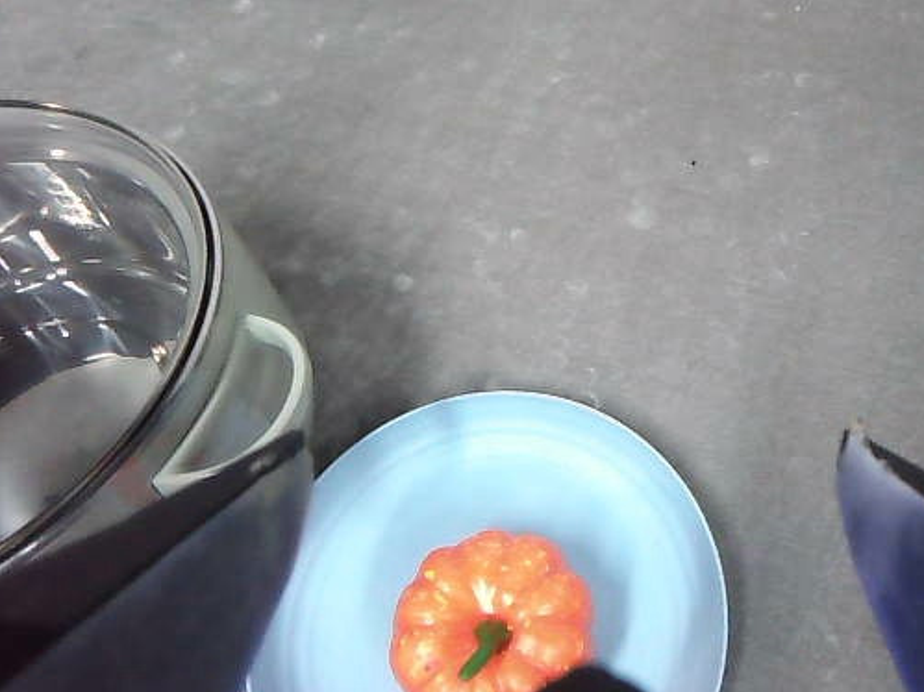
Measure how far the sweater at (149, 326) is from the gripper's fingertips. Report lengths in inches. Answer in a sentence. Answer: I'd need a view that shows the sweater, and this one doesn't.
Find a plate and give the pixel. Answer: (524, 461)
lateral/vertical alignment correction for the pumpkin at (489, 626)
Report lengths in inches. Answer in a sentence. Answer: Aiming the tool tip at the pumpkin at (489, 626) without moving forward requires 1.2 inches left and 6.1 inches down.
